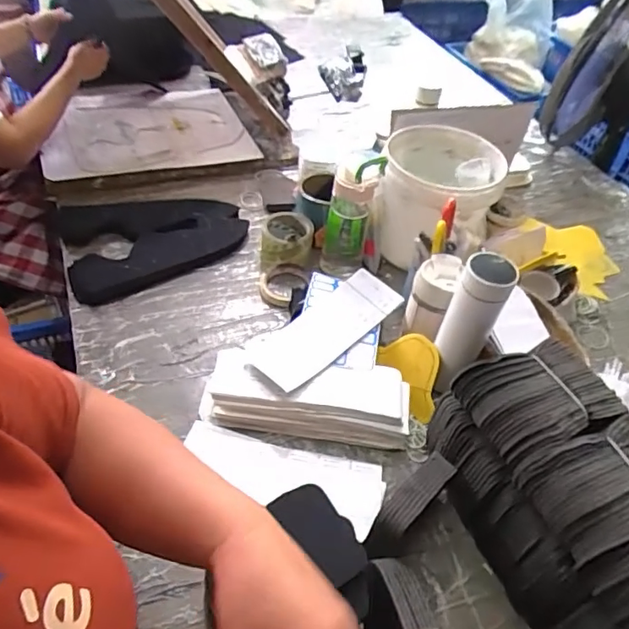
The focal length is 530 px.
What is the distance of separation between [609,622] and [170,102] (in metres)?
1.238

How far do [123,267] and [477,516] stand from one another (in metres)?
0.645

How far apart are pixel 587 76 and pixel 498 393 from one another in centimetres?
91.9

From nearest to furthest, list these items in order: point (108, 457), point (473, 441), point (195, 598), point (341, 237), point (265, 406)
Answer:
point (108, 457) → point (195, 598) → point (473, 441) → point (265, 406) → point (341, 237)

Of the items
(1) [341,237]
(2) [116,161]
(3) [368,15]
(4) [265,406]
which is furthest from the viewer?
(3) [368,15]

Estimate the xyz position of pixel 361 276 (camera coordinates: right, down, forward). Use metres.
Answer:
(0.076, -0.061, 0.854)

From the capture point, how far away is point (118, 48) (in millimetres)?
1296

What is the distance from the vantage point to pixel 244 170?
44.51 inches

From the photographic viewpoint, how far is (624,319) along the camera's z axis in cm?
94.0

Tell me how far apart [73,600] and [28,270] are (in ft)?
3.062

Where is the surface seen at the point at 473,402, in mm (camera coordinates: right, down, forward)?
(185, 103, 619)

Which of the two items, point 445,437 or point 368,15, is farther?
point 368,15

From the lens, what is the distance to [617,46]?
1116 millimetres

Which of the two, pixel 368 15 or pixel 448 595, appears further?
pixel 368 15

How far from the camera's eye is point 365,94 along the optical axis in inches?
53.59

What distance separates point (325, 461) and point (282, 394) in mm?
105

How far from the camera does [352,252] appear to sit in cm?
96.8

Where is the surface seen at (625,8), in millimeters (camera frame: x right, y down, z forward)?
(607, -598, 1032)

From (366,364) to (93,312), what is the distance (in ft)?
1.406

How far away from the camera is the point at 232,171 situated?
1.127m

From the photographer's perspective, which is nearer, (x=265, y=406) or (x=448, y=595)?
(x=448, y=595)

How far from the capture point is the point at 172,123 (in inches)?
46.10

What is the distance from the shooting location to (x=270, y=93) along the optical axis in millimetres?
1137
